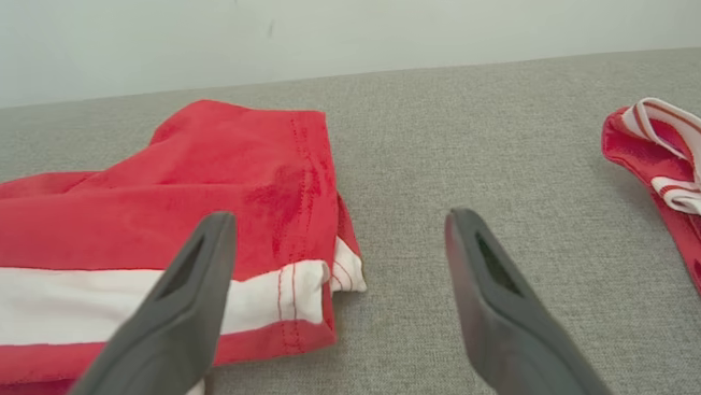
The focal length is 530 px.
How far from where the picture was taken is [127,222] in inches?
8.70

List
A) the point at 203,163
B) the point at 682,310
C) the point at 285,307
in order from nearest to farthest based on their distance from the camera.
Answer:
1. the point at 285,307
2. the point at 682,310
3. the point at 203,163

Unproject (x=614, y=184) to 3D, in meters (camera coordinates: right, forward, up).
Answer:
(0.142, 0.282, 0.007)

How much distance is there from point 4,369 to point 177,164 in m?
0.11

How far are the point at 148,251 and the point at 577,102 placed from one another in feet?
0.98

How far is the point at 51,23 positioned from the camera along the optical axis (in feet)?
2.07

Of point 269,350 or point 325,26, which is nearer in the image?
point 269,350

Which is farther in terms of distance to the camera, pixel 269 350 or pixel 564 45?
pixel 564 45

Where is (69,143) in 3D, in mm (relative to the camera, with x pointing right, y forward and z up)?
(-209, 394, 40)

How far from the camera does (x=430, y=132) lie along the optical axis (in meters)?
0.34

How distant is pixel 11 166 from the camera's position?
0.37m

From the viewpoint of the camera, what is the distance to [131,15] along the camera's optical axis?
620 mm

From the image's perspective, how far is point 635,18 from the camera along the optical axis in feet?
1.92

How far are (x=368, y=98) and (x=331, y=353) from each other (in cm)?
24.0

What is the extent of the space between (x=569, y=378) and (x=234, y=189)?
0.18 meters

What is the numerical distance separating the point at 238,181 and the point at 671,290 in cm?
19.6

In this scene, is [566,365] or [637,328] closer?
[566,365]

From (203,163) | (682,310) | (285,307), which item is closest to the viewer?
(285,307)

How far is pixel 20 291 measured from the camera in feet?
0.69

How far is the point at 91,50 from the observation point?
64.4 centimetres

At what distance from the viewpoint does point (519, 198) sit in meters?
0.28

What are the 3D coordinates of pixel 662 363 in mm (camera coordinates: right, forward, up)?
(120, 198, -64)

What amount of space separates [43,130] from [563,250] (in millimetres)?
395
